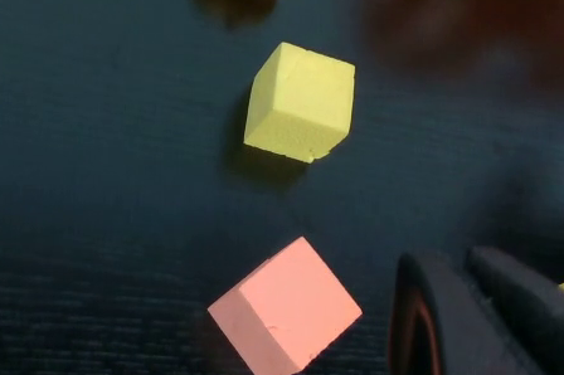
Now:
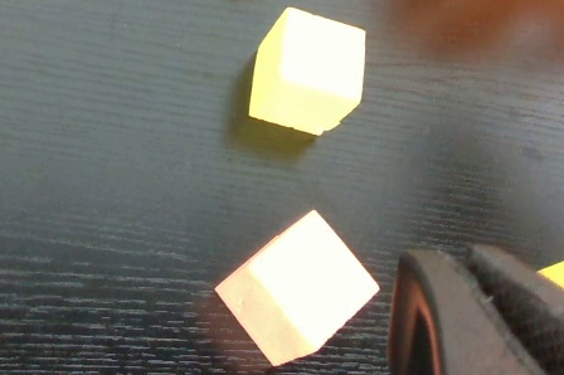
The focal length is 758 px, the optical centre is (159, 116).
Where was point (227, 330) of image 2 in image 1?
[218, 349]
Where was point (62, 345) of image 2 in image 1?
[61, 360]
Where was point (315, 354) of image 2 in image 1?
[300, 373]
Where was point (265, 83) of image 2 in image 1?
[258, 114]
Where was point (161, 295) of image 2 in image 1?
[156, 314]
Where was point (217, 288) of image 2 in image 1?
[209, 309]
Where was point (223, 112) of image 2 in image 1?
[219, 140]
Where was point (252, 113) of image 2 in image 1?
[247, 142]
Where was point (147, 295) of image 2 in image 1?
[143, 314]
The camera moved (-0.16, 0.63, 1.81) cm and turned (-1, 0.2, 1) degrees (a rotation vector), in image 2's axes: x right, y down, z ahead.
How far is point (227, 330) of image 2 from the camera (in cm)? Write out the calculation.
Same point in image 1: (218, 349)
Lens distortion: small
With the camera's turn undone = (218, 349) rotated by (1, -0.2, -1) degrees = (219, 334)
Parallax in x = 219 - 227 = -8 px, too small to triangulate
Depth ≈ 29.6 cm
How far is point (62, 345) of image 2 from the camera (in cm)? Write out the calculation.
Same point in image 1: (61, 360)
Lens distortion: small
With the camera's turn undone = (61, 360) rotated by (1, -0.2, -1) degrees = (63, 347)
Parallax in y = 347 - 345 = 2 px, too small to triangulate
Depth ≈ 27.8 cm
